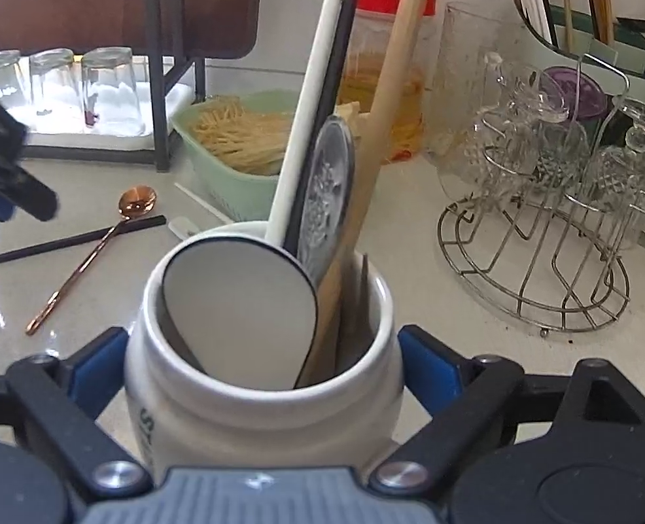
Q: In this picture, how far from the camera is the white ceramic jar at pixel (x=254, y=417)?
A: 97 mm
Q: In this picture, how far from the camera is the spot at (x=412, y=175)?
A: 443 mm
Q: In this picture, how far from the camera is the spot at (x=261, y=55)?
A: 498 mm
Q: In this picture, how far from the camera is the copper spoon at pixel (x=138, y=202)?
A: 342 mm
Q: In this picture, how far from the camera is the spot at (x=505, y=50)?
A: 399 mm
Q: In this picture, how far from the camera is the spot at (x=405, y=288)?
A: 322 mm
